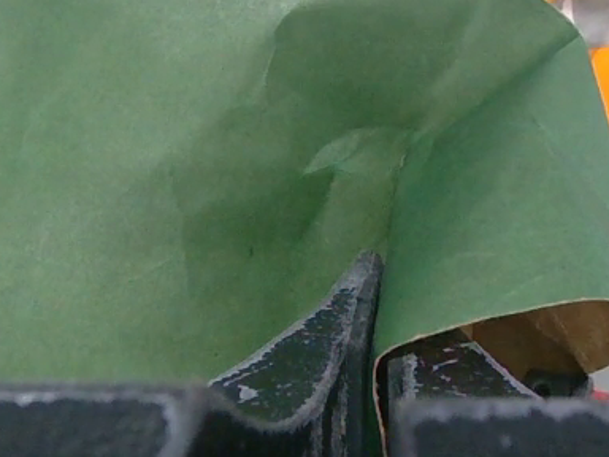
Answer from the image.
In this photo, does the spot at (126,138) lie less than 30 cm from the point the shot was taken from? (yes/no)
yes
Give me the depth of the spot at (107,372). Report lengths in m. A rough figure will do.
I'd say 0.22 m.
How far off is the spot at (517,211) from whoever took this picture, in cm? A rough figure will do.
Roughly 11 cm from the viewpoint.
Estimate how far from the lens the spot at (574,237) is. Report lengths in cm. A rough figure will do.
The spot at (574,237) sits about 10 cm away.
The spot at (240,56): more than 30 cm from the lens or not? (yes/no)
no
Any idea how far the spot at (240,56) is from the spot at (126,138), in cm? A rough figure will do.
Roughly 4 cm in a straight line.
